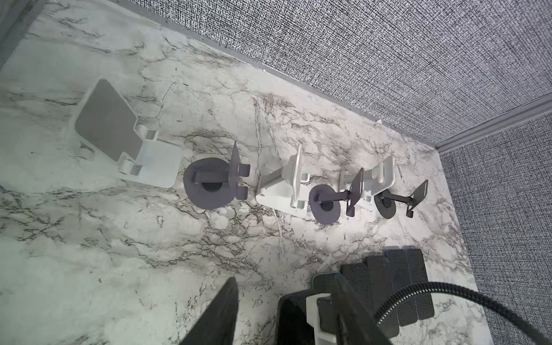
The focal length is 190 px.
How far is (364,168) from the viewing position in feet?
1.728

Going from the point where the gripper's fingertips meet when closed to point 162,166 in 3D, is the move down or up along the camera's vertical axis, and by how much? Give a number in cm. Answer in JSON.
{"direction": "up", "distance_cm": 6.6}

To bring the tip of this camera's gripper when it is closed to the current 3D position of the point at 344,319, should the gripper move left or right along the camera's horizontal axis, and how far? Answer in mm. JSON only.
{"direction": "right", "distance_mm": 23}

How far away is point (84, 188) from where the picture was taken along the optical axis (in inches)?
9.76

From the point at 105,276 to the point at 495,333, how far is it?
3.357ft

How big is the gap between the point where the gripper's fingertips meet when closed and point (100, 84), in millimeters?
241

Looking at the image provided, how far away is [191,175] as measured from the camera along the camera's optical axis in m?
0.311

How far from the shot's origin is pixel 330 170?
0.462 m

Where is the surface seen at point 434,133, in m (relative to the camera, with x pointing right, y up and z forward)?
(0.591, 0.160, 0.759)

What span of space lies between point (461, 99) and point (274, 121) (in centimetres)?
61.6

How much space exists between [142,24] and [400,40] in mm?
538

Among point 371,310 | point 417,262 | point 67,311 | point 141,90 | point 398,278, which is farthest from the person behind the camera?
point 417,262

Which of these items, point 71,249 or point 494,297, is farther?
point 494,297

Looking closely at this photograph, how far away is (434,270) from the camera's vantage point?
53.7cm

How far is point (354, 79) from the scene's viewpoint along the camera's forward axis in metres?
0.544

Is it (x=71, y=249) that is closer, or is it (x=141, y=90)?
(x=71, y=249)

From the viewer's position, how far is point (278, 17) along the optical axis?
408mm

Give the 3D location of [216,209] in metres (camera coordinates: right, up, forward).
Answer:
(-0.110, -0.050, 0.315)

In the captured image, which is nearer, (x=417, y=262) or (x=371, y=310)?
(x=371, y=310)

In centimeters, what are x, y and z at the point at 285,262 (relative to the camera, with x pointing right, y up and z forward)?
(0.2, -14.2, 34.2)

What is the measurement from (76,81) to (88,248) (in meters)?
0.222

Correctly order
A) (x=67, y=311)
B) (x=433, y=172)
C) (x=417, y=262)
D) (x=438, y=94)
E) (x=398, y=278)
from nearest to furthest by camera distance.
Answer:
(x=67, y=311)
(x=398, y=278)
(x=417, y=262)
(x=438, y=94)
(x=433, y=172)

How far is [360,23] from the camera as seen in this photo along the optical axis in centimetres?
41.9

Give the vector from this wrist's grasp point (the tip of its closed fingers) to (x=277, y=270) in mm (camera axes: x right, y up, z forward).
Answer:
(-10, -99, 238)

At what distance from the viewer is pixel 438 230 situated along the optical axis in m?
0.605

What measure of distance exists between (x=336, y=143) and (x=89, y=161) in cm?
46.8

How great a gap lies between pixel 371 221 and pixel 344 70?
376 millimetres
